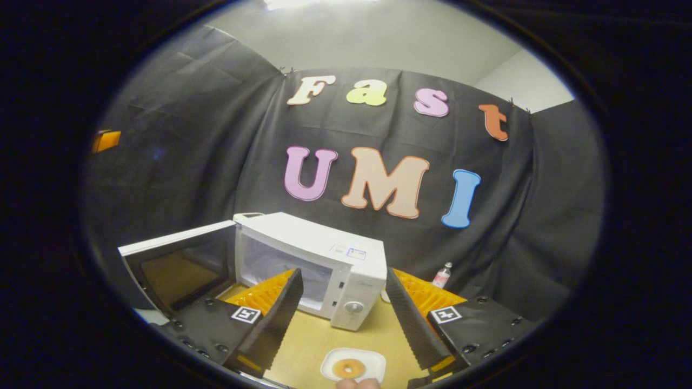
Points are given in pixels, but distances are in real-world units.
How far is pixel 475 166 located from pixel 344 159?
27.10 inches

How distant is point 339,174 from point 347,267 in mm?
575

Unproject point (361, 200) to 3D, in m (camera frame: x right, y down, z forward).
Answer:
(0.068, 0.013, 0.826)

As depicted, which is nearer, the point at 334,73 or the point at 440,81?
the point at 440,81

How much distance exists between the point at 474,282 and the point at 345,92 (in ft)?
4.839

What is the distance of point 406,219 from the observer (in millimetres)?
785

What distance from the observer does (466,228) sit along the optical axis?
716mm

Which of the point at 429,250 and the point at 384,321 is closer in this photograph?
the point at 384,321

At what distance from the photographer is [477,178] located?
69.6cm

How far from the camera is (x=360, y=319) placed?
331mm

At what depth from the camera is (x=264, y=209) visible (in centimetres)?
89.7

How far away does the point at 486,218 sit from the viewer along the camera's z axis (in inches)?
26.74

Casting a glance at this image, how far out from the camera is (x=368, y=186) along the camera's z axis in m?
0.822

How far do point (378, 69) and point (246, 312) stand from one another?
1.289 metres

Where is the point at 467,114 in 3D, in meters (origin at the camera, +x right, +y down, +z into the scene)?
(0.679, -0.540, 0.693)

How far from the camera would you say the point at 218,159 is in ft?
2.765

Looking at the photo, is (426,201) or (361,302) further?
(426,201)

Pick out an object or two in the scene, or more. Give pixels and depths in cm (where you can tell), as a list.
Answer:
- small bottle (442, 275): 59.5 cm
- wooden table (314, 345)
- small white plate (373, 363)
- white microwave (319, 262): 37.9 cm
- round bun (348, 368)
